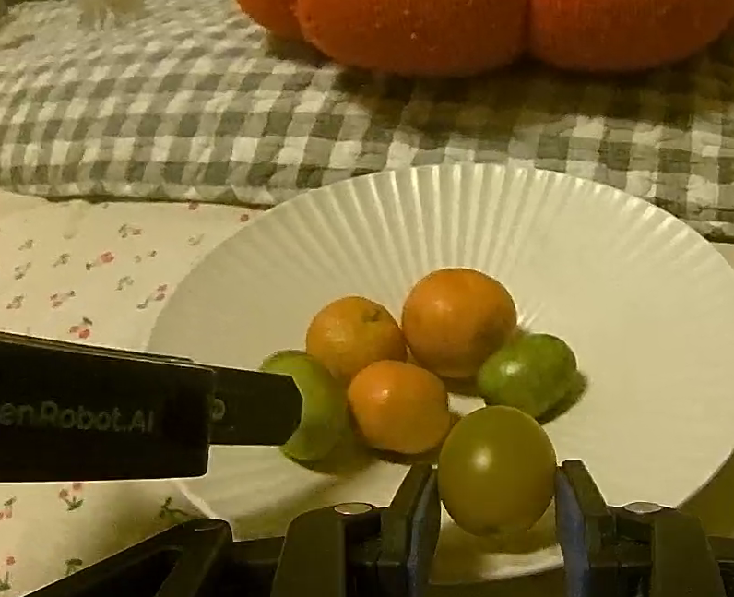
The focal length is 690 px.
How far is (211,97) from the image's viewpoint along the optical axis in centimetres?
41.0

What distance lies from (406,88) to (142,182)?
0.561ft

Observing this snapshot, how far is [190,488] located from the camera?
18.1 centimetres

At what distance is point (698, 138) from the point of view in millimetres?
316

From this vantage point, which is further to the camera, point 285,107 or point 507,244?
point 285,107

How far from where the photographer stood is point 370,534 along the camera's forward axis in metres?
0.100

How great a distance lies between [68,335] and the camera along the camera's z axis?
32.1 centimetres

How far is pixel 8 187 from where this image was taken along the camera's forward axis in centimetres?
46.5

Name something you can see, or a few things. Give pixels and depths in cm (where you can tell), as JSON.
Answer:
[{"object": "white ribbed plate", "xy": [645, 266], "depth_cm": 25.4}, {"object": "larger green fruit", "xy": [314, 405]}, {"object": "olive-green tomato", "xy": [496, 482], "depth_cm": 13.1}, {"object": "small green fruit", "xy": [526, 376], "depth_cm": 22.0}]

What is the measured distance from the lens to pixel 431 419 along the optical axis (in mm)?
212

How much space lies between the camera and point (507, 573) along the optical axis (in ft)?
0.430

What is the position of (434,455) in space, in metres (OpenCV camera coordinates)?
(0.021, 0.050, 0.217)

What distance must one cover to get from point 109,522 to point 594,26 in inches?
12.01

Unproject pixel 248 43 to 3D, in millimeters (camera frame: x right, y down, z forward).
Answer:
(-87, -174, 450)

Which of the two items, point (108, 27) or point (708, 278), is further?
point (108, 27)

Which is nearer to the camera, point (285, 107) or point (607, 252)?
point (607, 252)

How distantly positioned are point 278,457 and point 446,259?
124 mm

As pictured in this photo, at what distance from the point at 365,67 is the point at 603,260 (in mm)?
175
